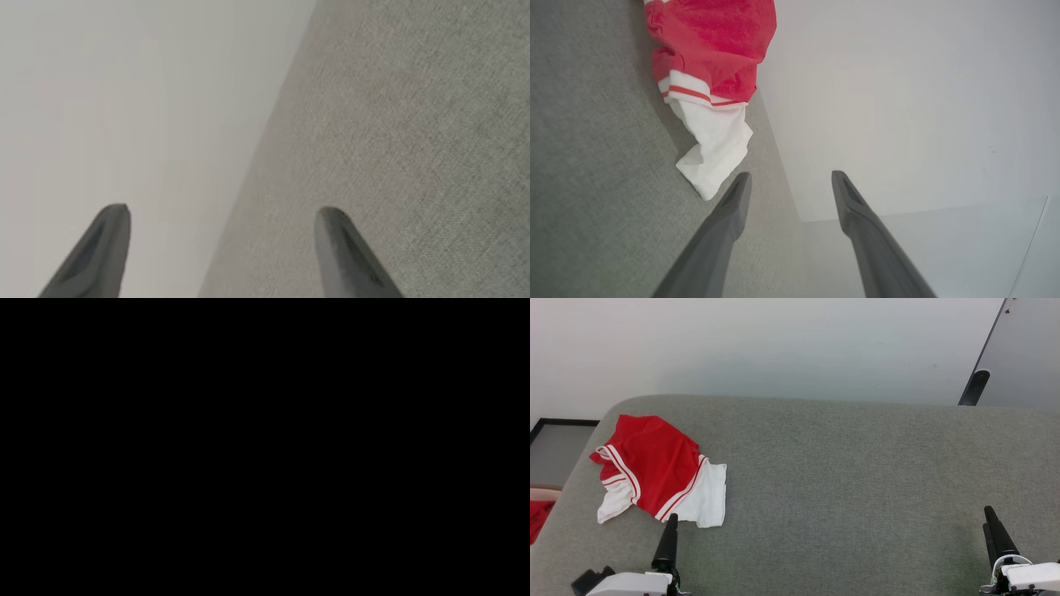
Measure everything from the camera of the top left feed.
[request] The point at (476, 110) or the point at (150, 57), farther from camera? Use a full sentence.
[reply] Of the pair the point at (476, 110) and the point at (150, 57), the one farther out is the point at (150, 57).
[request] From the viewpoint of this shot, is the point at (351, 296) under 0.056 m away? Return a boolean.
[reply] false
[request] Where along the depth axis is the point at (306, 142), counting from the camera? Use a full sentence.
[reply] The distance from the camera to the point at (306, 142) is 0.314 m.
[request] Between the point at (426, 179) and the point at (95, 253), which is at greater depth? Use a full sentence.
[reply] Of the two, the point at (426, 179) and the point at (95, 253), the farther is the point at (426, 179).
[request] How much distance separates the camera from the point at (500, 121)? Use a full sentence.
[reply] The point at (500, 121) lies at roughly 0.172 m from the camera.
